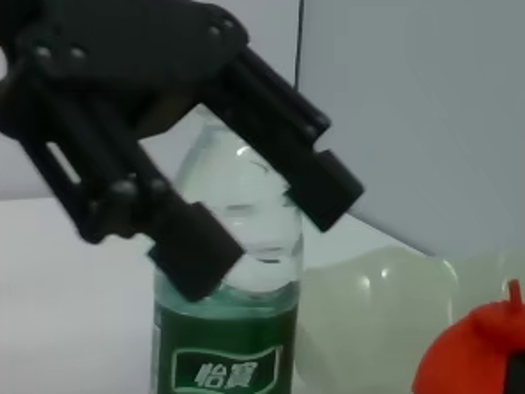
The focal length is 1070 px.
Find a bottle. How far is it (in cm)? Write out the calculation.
Location: (225, 343)
Edge pixels: (153, 306), (298, 318)
Size in pixels = √((298 − 153)² + (318 − 306)²) = 145 px
Real size ≈ 5.8 cm
Distance = focal length × real size ÷ size in pixels = 1070 × 5.8 ÷ 145 = 42.8 cm
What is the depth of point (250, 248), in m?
0.422
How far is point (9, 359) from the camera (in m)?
0.559
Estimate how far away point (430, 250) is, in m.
0.802
